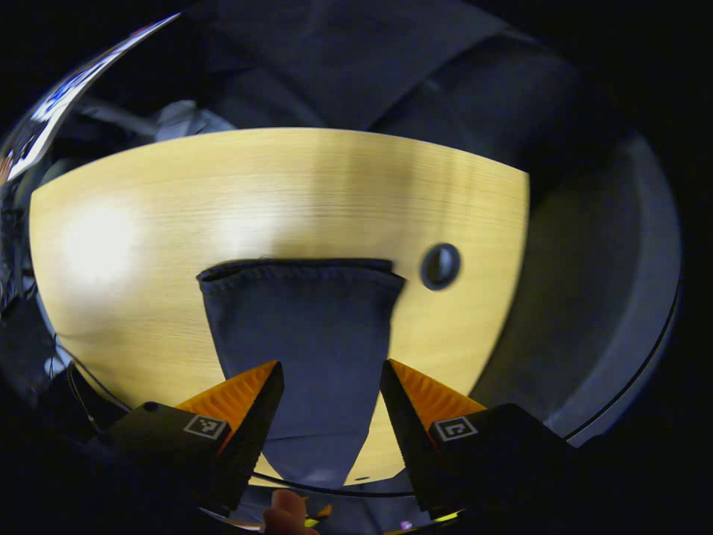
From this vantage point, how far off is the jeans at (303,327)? around 219 mm
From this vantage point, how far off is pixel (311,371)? around 239 mm
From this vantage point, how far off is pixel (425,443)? around 65 mm
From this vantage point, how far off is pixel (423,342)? around 272 mm
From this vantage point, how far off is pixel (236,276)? around 189 mm
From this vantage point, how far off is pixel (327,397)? around 261 mm
